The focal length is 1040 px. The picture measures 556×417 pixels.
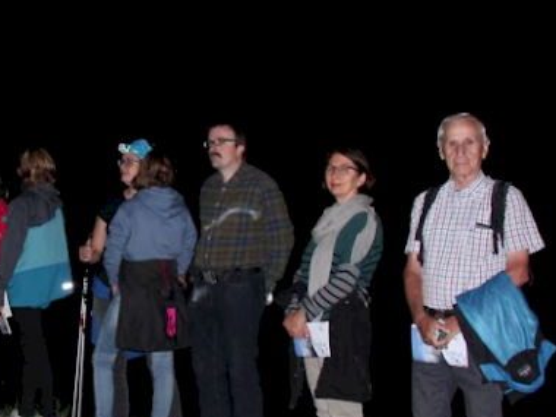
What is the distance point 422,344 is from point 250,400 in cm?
144

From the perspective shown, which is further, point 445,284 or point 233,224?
point 233,224

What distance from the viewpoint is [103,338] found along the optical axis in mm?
6652

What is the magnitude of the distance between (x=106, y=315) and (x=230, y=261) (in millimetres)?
1149

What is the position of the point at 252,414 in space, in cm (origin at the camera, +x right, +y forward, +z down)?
(-15, 609, 121)

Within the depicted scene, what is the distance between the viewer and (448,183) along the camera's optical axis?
16.8 feet

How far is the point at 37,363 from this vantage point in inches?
279

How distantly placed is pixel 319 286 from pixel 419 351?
2.19ft

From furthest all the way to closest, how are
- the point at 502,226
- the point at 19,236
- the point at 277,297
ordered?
the point at 19,236, the point at 277,297, the point at 502,226

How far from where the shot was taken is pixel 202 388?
6266 mm

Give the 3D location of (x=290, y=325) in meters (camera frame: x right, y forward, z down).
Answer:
(0.06, 5.45, 0.61)

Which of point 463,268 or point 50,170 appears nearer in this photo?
point 463,268

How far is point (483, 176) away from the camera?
5007 mm

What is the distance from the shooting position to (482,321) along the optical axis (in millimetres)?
4684

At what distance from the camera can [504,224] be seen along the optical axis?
15.8 feet

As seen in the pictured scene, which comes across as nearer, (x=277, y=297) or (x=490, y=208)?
(x=490, y=208)

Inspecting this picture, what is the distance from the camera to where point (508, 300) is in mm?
4684

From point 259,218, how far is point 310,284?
0.77 metres

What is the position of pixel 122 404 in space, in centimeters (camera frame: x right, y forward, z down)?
(-103, 685, 130)

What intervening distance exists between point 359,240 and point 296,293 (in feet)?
1.74

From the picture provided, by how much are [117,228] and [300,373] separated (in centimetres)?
155

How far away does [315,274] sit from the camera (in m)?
5.48

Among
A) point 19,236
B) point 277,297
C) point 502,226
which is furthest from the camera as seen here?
point 19,236
